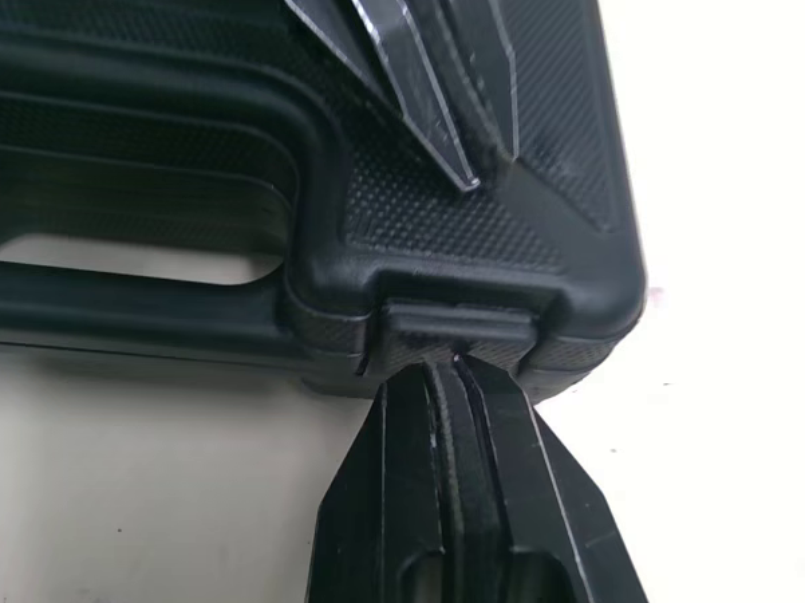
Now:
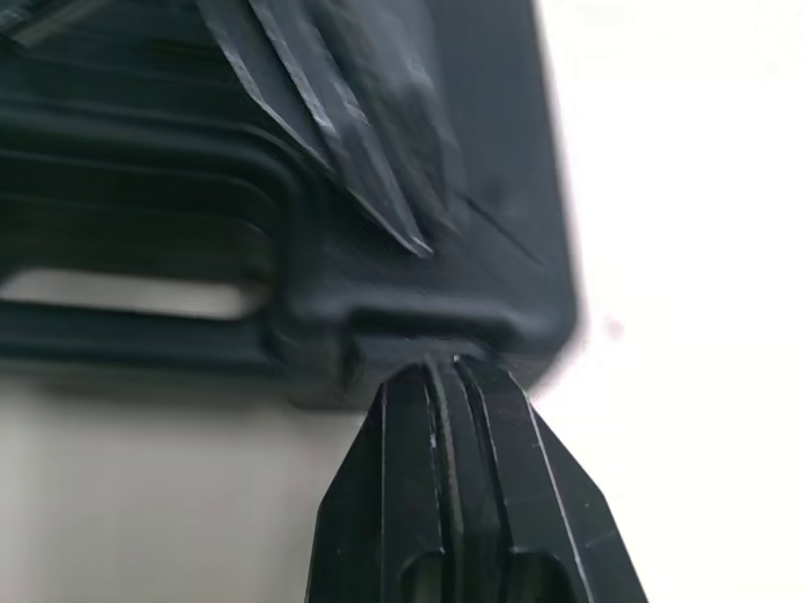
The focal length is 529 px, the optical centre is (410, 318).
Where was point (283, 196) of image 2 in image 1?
[299, 153]
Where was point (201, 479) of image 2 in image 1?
[208, 465]
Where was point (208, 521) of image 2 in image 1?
[215, 511]
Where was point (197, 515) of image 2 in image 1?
[203, 504]
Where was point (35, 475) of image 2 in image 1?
[31, 457]
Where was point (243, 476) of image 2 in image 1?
[253, 463]
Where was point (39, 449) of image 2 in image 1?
[36, 430]
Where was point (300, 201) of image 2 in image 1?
[318, 158]
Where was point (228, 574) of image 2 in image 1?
[236, 568]
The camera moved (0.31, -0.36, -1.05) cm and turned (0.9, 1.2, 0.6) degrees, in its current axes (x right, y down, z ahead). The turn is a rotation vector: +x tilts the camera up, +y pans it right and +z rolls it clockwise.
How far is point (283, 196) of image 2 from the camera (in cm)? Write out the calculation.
Match in image 1: (299, 153)
Lens distortion: small
With the camera's turn undone = (299, 153) rotated by (-0.9, -1.2, -0.6) degrees = (286, 163)
Parallax in y = 163 - 196 = -33 px
Pixels from centre = 163 - 318 = -155 px
Depth = (focal length · move down - pixels from centre · move ahead) / parallax = (529 · (-0.36) - (-155) · (-1.05)) / (-33) = (-190.44 - 162.75) / (-33) = -353.19 / (-33) = 10.7 cm
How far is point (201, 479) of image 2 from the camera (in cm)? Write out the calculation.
Match in image 1: (208, 465)
Lens distortion: small
With the camera's turn undone = (208, 465) rotated by (-0.9, -1.2, -0.6) degrees = (196, 477)
Parallax in x = 196 - 201 = -5 px, too small to triangulate
Depth ≈ 12.6 cm
